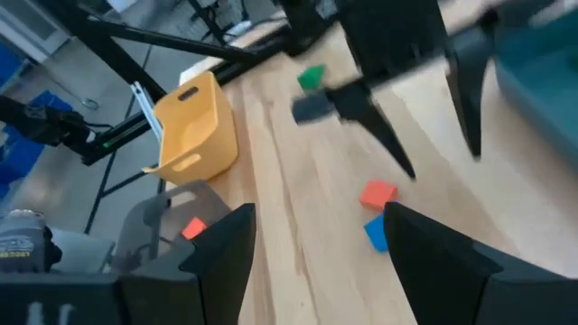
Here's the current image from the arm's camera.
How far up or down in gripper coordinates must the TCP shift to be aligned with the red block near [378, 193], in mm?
down by 86
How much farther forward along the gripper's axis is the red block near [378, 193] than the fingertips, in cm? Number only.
19.3
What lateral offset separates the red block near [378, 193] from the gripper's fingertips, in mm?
right by 87
